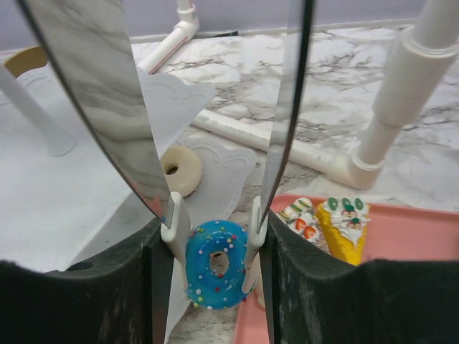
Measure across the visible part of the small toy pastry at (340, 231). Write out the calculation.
Physical size ≈ 3.9 cm
Edge pixels: (323, 231), (366, 231)
Size in the image = 366 − 323 = 43 px
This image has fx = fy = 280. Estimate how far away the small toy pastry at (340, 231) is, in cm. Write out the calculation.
Depth = focal length × physical size ÷ size in the image = 280 × 3.9 ÷ 43 = 25.4 cm
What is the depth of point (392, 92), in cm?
20.1
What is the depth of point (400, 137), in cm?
34.6
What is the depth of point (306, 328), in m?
0.064
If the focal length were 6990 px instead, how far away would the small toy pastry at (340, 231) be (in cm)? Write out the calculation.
Depth = focal length × physical size ÷ size in the image = 6990 × 3.9 ÷ 43 = 634.0 cm
